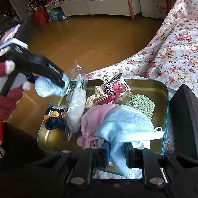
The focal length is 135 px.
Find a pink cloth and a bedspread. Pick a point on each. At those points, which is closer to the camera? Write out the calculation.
Pink cloth: pixel (93, 117), depth ≈ 25.6 cm
Bedspread: pixel (195, 50), depth ≈ 35.5 cm
Depths: 25.6 < 35.5
Closer: pink cloth
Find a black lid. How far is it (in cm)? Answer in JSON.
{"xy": [187, 122], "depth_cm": 20.3}
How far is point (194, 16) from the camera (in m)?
0.468
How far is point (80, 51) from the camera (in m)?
1.180
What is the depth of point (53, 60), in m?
1.230
